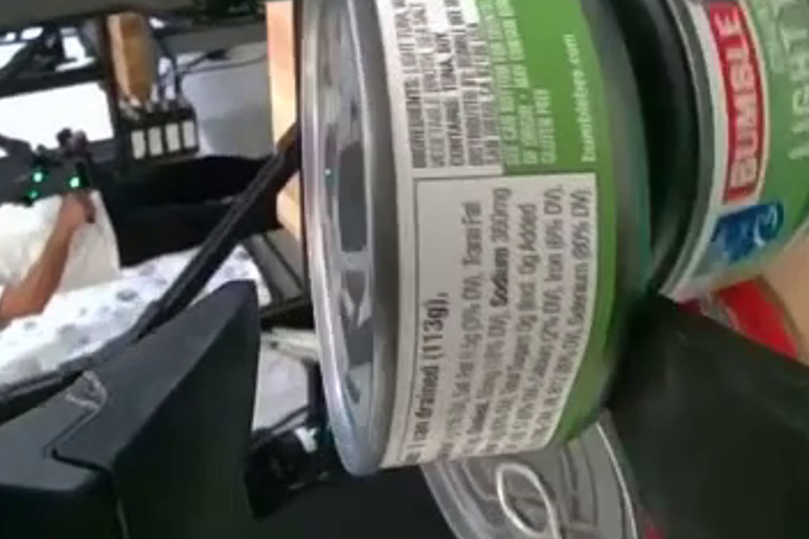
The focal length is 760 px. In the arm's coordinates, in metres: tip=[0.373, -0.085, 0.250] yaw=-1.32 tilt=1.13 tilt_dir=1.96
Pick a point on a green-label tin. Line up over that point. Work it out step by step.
Green-label tin: pixel (480, 196)
Spot straight below the gripper: (765, 225)
Gap right in the image ≈ 0.010 m (as if seen from straight overhead; perspective puts the point's pixel left of the landing spot)
Gap up in the image ≈ 0.025 m
Image right, in the arm's axes = (cos(yaw), sin(yaw)) = (cos(-1.32), sin(-1.32)) = (0.248, -0.969)
Image up, in the arm's axes = (-sin(yaw), cos(yaw)) = (0.969, 0.248)
Move = gap right × image right + gap up × image up = 0.010 × (0.248, -0.969) + 0.025 × (0.969, 0.248) = (0.027, -0.003) m
Goal = tip + move = (0.373, -0.085) + (0.027, -0.003) = (0.400, -0.088) m
Length of the move = √(0.027² + (-0.003)²) = 0.027 m
Lined up to begin with (within 0.02 m)? 0.027 ≥ 0.02, so no
